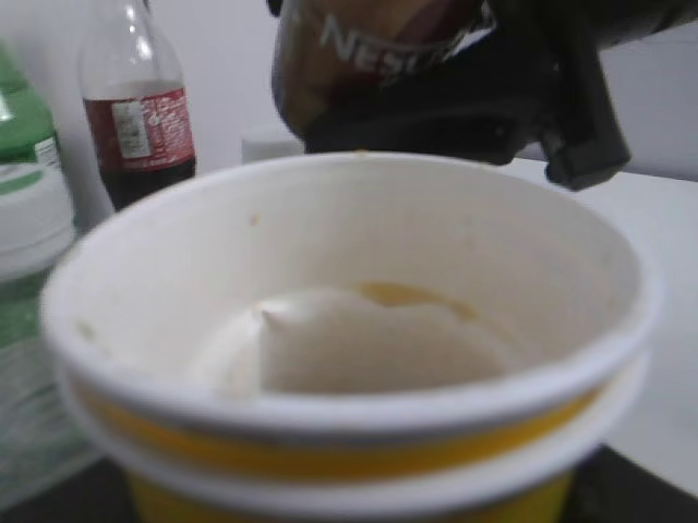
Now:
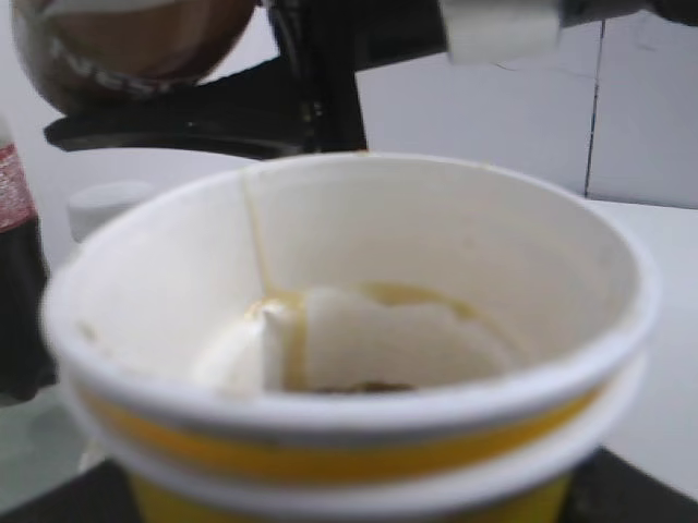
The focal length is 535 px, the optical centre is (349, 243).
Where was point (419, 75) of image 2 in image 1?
hidden
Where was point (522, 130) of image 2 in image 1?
[652, 107]
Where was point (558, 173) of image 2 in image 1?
[688, 155]
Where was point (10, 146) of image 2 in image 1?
[182, 88]
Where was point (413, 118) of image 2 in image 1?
hidden
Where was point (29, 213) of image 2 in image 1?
[191, 152]
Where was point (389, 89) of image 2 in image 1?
hidden
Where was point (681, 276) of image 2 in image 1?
out of view
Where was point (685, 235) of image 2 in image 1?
out of view
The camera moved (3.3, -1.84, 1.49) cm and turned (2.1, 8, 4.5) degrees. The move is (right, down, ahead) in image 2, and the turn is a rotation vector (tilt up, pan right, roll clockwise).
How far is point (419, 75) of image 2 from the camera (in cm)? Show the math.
In image 1: hidden, so can't triangulate
Estimated depth ≈ 66.8 cm
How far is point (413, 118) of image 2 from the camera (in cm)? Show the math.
In image 1: hidden, so can't triangulate
Estimated depth ≈ 69.2 cm
